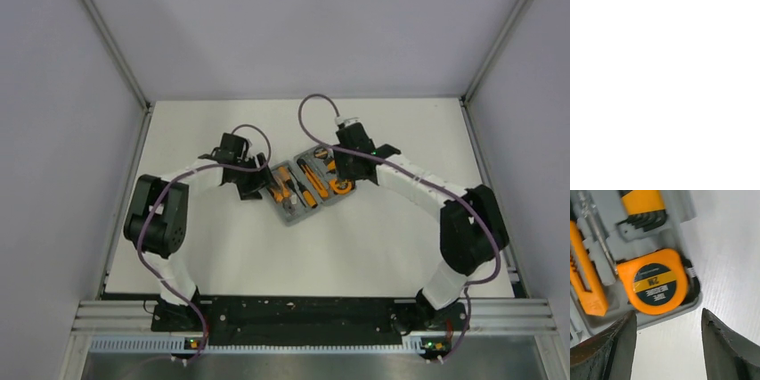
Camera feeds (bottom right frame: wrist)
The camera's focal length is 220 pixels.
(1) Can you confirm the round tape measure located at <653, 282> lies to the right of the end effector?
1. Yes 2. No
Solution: 2.
